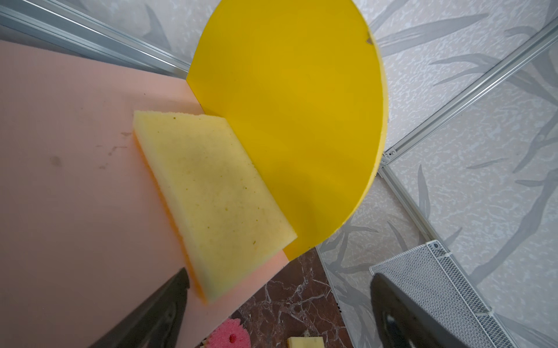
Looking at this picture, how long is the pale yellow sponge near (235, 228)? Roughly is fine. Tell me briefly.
Around 11 cm, longest side.
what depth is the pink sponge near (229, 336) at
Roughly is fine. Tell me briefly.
It's roughly 43 cm from the lens.
